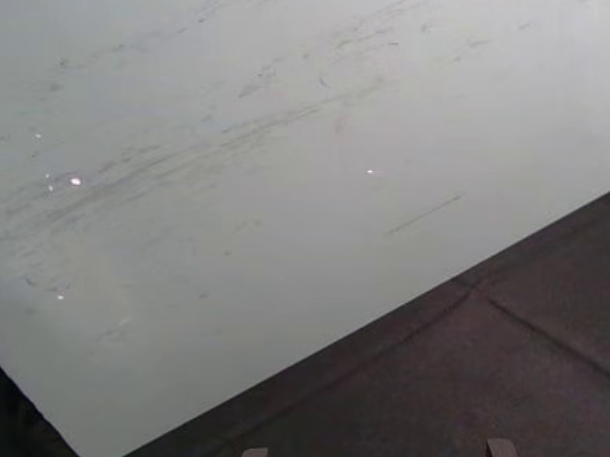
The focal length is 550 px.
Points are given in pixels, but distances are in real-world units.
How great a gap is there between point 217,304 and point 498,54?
492 millimetres

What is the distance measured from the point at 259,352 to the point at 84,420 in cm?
23.6

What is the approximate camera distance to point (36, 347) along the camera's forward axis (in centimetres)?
68.9

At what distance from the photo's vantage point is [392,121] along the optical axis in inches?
27.84

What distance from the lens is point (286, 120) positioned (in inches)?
26.75

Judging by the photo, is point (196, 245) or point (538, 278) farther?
point (196, 245)

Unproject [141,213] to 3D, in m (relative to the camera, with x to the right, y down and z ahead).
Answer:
(-0.192, -0.017, 0.673)

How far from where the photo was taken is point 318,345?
767mm

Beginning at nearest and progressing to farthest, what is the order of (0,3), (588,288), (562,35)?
1. (588,288)
2. (0,3)
3. (562,35)

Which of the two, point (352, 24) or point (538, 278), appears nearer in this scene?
point (538, 278)

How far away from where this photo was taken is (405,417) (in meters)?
0.42

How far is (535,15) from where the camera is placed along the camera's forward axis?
711 mm

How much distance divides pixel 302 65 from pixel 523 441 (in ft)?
1.60

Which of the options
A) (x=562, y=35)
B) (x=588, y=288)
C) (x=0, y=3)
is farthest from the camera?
(x=562, y=35)

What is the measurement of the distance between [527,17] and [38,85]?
59.5cm

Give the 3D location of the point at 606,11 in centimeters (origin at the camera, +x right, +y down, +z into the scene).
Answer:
(41.4, -30.0, 73.2)

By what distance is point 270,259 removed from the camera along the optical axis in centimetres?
72.1

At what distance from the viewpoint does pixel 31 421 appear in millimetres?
684

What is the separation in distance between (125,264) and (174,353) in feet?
0.44

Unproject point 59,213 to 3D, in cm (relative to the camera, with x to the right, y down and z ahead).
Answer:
(-27.8, -1.7, 65.6)

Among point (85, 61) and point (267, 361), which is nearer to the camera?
point (85, 61)

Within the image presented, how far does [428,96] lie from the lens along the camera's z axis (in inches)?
27.89

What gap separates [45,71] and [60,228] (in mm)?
172
